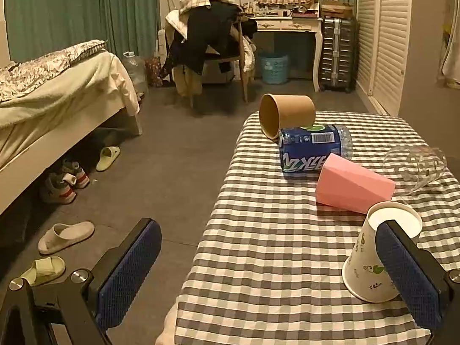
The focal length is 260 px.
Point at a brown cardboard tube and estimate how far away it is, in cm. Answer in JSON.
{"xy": [290, 118], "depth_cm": 47.6}
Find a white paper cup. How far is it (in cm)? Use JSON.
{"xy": [363, 272], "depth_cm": 20.6}
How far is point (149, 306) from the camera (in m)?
0.640
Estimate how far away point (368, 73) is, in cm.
204.0
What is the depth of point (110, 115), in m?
1.326
